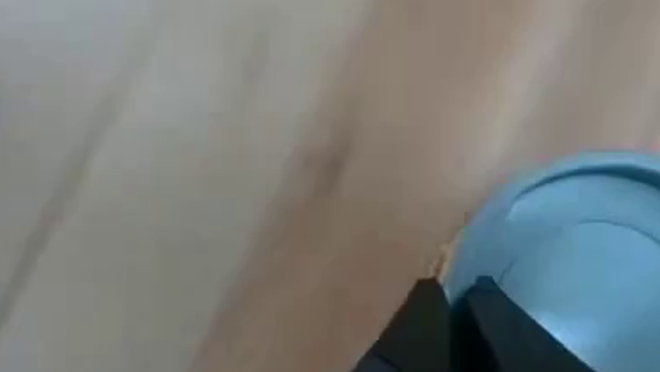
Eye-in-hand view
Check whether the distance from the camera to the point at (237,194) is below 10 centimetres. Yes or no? no
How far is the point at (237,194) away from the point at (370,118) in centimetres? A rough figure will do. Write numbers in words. four centimetres
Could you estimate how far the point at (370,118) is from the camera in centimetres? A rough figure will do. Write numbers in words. thirteen centimetres
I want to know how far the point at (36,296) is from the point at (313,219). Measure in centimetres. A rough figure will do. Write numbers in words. six centimetres
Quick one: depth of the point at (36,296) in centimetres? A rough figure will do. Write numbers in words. fourteen centimetres
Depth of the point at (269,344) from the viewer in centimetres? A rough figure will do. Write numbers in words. thirteen centimetres
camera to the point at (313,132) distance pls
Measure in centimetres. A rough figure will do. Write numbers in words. thirteen centimetres
